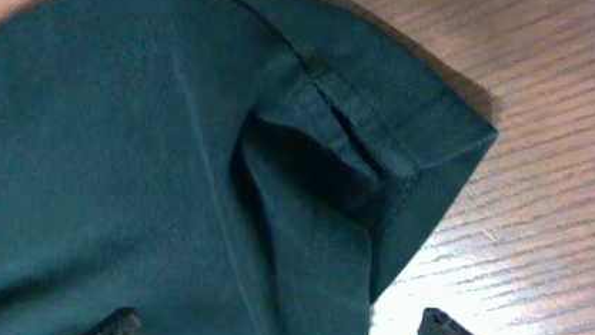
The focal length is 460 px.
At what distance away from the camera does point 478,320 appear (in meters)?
0.18

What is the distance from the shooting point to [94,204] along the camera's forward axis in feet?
0.60

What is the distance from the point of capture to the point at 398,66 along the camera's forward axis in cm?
15.7

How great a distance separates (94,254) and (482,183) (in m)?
0.15

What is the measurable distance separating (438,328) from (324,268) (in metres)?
0.09

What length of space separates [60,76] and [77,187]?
0.144 feet

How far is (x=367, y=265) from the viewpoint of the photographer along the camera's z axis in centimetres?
16.8

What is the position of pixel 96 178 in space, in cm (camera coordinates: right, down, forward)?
(-8.0, 0.4, 18.0)

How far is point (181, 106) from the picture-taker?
0.17 metres

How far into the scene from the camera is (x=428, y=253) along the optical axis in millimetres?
177

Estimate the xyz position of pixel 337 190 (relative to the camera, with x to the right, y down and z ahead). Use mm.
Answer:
(14, 8, 168)

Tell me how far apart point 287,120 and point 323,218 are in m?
0.04

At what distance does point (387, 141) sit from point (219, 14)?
0.235ft

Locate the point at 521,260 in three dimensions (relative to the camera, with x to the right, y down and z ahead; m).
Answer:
(0.081, 0.034, 0.170)

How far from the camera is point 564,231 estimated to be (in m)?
0.16

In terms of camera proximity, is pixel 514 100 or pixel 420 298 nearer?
pixel 514 100

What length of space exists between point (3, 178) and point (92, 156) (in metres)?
0.04

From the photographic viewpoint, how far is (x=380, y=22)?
0.16 meters

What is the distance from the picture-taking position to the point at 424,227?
0.558ft

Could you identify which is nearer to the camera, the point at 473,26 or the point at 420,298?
the point at 473,26
